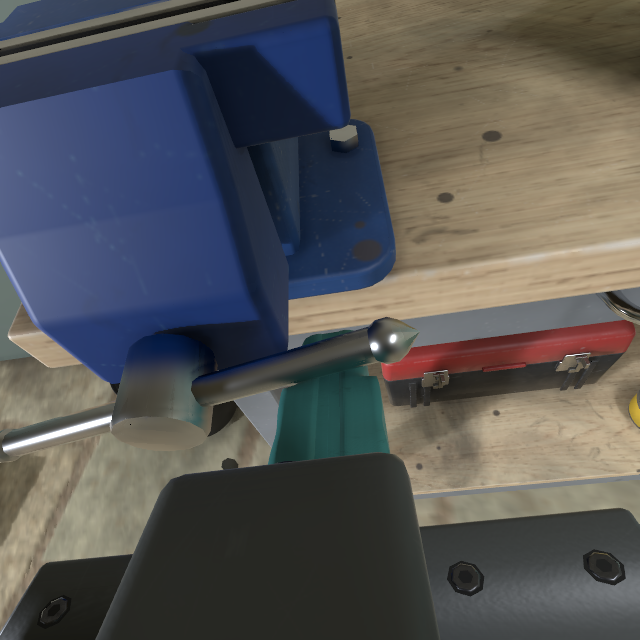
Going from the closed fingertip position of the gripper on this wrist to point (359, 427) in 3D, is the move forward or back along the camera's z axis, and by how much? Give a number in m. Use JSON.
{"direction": "back", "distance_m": 0.052}

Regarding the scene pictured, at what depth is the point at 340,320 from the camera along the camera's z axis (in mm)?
240

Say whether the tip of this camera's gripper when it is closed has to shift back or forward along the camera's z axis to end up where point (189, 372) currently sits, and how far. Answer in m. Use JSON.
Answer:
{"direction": "back", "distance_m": 0.020}

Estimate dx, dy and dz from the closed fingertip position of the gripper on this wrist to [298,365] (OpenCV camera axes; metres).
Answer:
(-0.012, -0.004, -0.035)

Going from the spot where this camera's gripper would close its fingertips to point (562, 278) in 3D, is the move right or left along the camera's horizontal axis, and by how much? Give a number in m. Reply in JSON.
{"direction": "right", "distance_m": 0.114}

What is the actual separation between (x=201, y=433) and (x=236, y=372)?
0.078 ft

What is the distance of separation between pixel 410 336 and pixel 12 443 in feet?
0.484

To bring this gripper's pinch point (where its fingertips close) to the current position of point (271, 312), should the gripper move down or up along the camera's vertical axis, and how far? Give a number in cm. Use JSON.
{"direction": "up", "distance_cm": 1.9}

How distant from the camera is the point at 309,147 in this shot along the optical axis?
265 millimetres

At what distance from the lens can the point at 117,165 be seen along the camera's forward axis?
0.371 feet

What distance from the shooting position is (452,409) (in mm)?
845

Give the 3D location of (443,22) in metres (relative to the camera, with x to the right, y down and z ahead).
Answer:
(0.099, -0.238, 0.354)

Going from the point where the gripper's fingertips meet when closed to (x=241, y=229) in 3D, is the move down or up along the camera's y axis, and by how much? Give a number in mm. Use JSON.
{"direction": "up", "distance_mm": 42}

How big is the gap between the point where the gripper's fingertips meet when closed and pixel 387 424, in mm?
729

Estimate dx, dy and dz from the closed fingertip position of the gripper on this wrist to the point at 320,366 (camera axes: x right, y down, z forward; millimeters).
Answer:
(-6, -4, -37)

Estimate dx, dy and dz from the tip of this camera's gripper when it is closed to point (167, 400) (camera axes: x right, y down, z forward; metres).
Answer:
(-0.050, 0.007, -0.029)

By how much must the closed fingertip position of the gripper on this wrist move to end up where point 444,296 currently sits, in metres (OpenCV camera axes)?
(0.058, -0.028, 0.070)

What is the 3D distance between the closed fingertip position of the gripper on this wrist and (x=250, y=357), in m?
0.031

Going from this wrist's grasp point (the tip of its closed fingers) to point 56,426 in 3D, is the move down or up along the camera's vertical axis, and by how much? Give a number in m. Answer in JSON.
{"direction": "down", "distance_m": 0.021}
